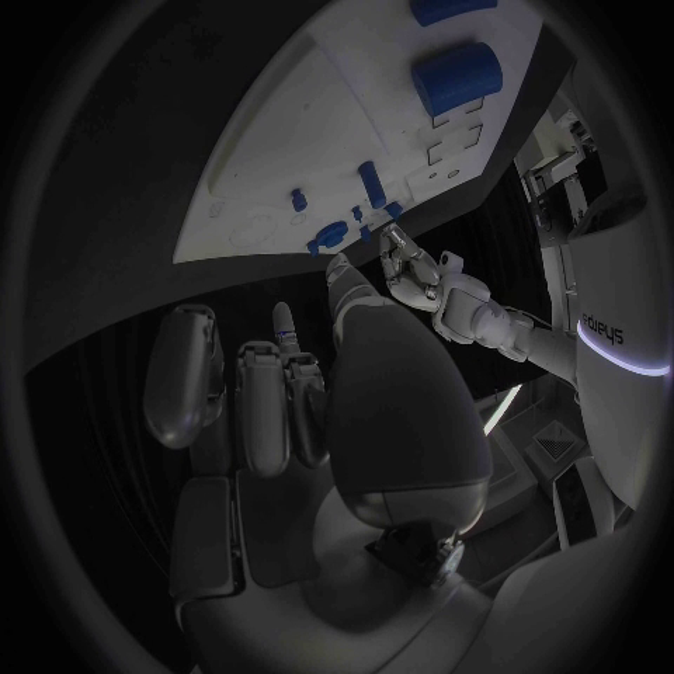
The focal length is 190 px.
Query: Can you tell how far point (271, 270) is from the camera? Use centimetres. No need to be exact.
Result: About 39cm
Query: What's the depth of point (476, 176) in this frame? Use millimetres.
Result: About 262mm
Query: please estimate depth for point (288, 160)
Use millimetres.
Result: About 117mm
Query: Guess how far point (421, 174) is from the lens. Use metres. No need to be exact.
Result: About 0.22m
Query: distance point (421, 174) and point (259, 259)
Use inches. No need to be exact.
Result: About 11in
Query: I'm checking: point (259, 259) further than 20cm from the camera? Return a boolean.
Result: True
